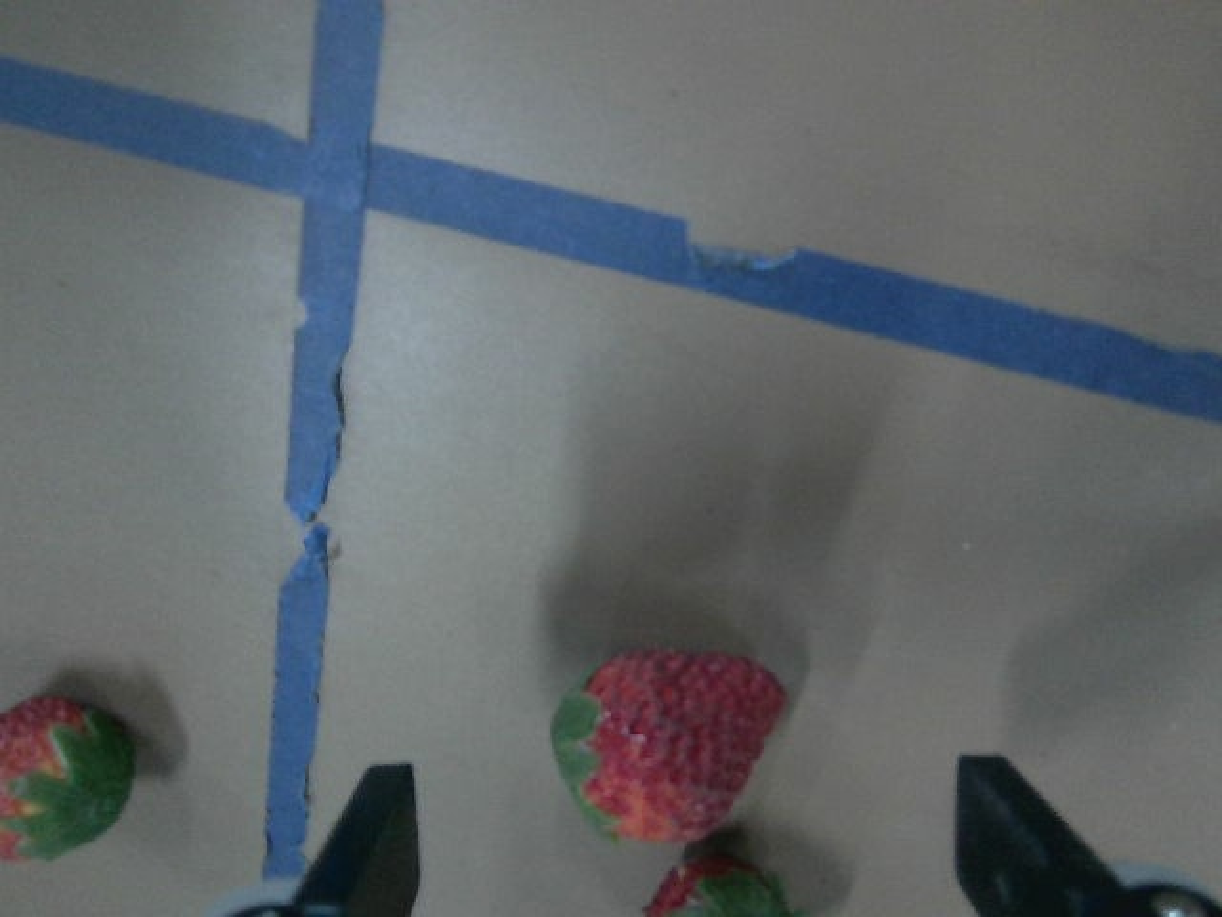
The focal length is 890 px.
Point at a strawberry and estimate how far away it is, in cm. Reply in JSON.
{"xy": [659, 736], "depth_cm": 13.9}
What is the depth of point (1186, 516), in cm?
13.6
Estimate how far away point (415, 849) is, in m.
0.147
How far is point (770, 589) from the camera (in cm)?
15.3
